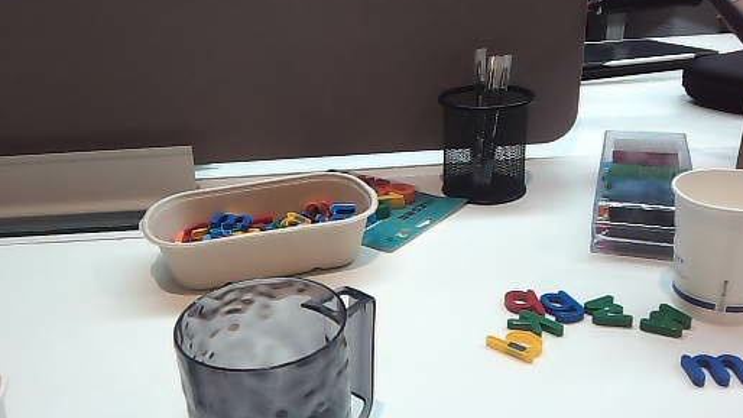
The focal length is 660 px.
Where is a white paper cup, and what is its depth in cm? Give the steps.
Location: (729, 243)
Endpoints: (728, 169), (728, 314)
Size in the image = 314 − 169 = 145 px
Actual size ≈ 9.6 cm
Distance from the camera = focal length × actual size ÷ size in the image = 660 × 9.6 ÷ 145 = 43.7 cm
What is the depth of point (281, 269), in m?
0.51
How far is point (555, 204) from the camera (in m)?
0.62
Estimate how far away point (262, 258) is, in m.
0.50
